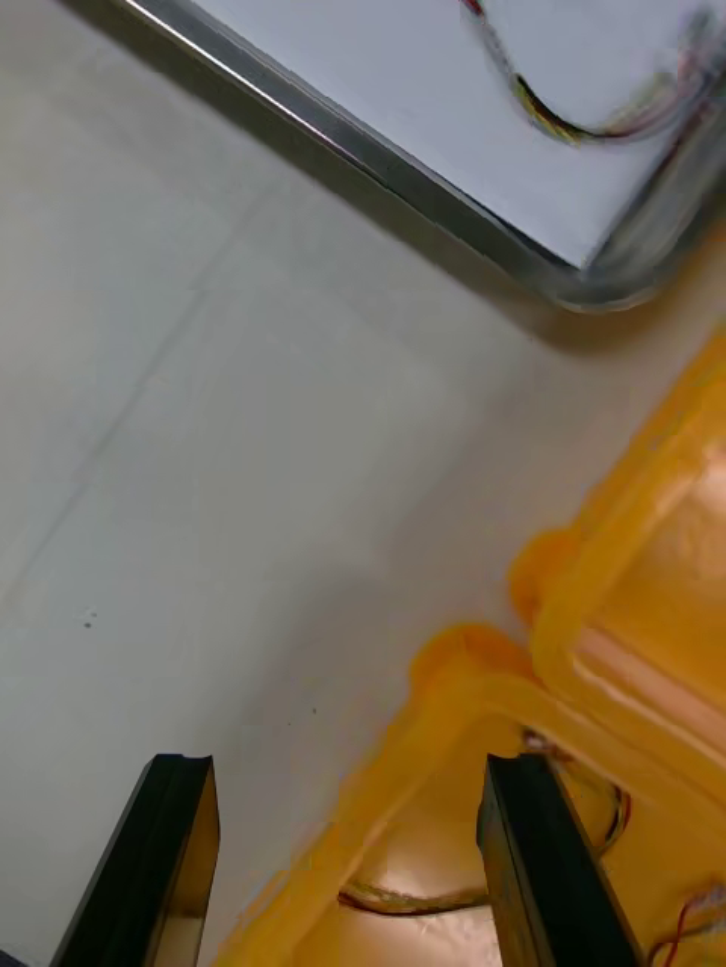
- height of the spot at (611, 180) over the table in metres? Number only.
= 0.000
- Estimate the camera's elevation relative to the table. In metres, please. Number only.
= 0.262
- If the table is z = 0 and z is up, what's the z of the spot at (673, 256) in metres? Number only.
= 0.017
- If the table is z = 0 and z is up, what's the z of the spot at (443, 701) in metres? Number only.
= 0.065
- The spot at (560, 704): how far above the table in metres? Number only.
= 0.066
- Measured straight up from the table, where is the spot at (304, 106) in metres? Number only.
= 0.015
